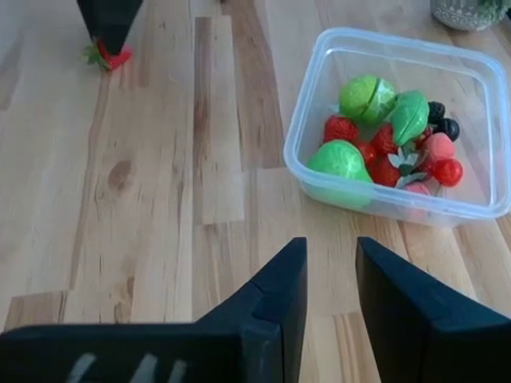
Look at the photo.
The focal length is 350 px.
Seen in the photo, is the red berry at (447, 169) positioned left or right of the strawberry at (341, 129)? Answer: Right
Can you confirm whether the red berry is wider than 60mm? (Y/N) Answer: N
